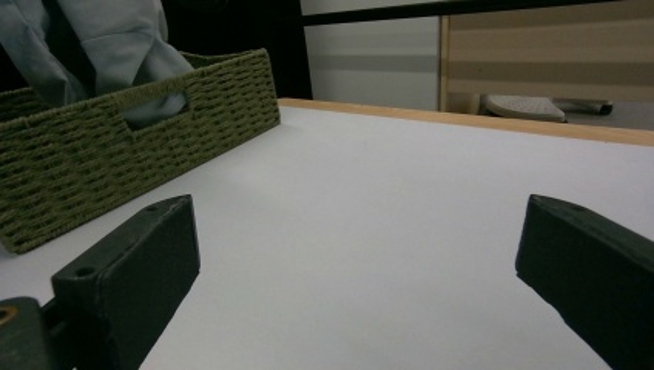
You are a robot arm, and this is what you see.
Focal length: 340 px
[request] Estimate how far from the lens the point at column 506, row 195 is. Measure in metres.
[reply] It's roughly 0.305 metres from the lens.
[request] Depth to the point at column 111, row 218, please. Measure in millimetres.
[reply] Roughly 372 millimetres from the viewpoint.
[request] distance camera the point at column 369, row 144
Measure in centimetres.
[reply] 44.1 centimetres from the camera.
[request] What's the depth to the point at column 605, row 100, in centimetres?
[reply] Depth: 120.4 centimetres.
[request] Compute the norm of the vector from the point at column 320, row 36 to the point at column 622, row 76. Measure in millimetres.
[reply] About 1279 millimetres, straight-line.
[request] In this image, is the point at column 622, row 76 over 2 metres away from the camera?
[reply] no
